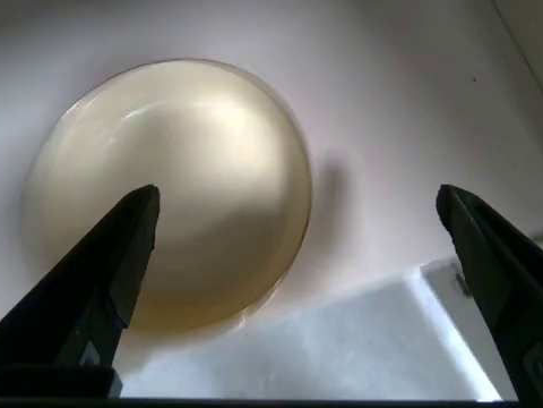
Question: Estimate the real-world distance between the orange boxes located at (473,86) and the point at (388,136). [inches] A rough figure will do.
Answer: Not in this picture.

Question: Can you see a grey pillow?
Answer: No.

